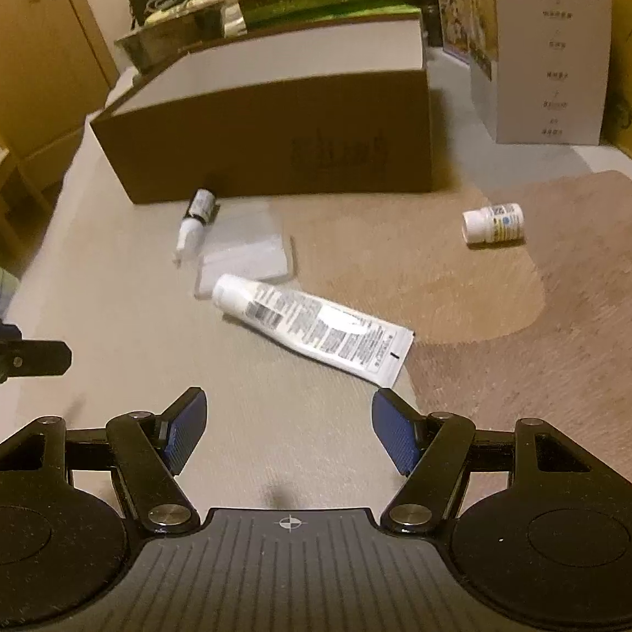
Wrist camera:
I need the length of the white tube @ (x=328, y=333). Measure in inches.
~5.5 in
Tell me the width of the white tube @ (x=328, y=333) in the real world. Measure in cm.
~4.1 cm
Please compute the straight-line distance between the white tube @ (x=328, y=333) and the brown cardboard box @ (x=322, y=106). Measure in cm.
~18.4 cm
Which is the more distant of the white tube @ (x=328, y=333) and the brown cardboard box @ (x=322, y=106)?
the brown cardboard box
